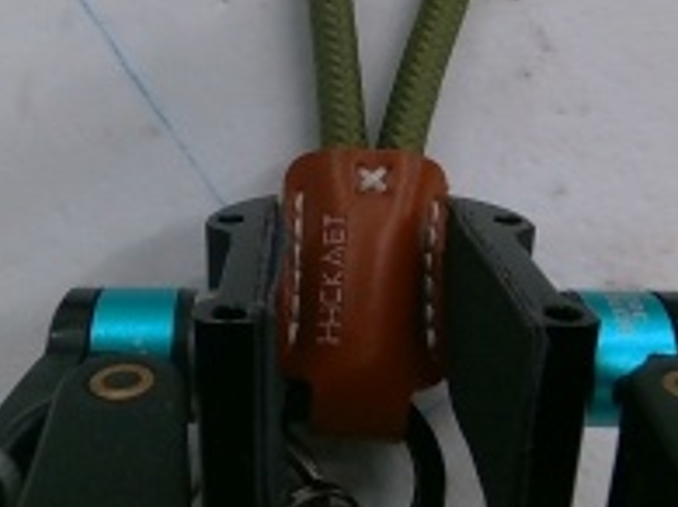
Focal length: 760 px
(1) Distance of point [589, 178] from the lens? Tell me briefly.
Solution: 4.9 inches or so.
(2) Distance of point [450, 168] from the lens? Tell me briefly.
Solution: 4.8 inches or so.
(3) Distance of point [109, 237] from the lens? Tell me briefly.
Solution: 4.4 inches or so.
(4) Distance of point [15, 230] from the lens? Tell me briefly.
Solution: 4.3 inches or so.
